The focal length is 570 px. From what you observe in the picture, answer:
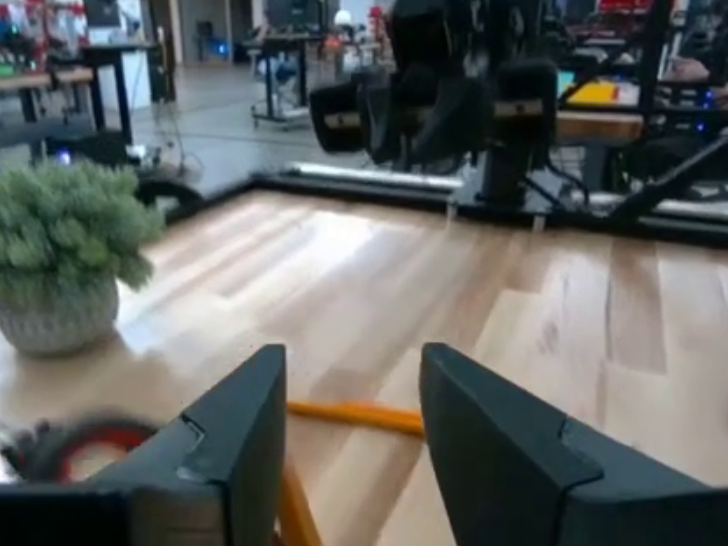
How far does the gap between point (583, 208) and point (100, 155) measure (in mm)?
3526

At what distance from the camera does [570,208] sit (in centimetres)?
71.6

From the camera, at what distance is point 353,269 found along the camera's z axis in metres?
0.590

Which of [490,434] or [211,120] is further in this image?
[211,120]

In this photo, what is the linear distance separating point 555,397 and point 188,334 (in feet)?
0.920

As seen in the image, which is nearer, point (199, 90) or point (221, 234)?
point (221, 234)

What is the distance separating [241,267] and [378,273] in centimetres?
14.3

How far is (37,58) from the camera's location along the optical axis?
11.602 ft

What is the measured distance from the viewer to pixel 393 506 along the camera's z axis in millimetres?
297

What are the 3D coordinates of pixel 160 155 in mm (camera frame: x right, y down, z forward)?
(-1673, -964, 4525)

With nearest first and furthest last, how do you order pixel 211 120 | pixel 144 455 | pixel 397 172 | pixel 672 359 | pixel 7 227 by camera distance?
pixel 144 455 < pixel 7 227 < pixel 672 359 < pixel 397 172 < pixel 211 120

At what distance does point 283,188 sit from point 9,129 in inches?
130.89

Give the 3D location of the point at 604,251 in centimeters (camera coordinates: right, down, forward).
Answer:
(26.3, -2.3, 65.1)

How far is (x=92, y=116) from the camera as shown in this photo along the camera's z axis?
3.965 m

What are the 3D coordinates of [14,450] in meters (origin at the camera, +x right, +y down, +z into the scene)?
(-0.207, 0.105, 0.317)

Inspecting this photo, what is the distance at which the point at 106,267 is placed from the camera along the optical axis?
0.393 meters

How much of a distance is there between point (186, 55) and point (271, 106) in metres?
0.931

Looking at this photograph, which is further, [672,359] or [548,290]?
[548,290]

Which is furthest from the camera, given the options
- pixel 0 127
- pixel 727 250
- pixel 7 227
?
pixel 0 127

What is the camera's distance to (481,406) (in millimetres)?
79

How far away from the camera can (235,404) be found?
0.254ft

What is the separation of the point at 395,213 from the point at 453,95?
14.61 inches

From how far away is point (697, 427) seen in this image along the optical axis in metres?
0.369
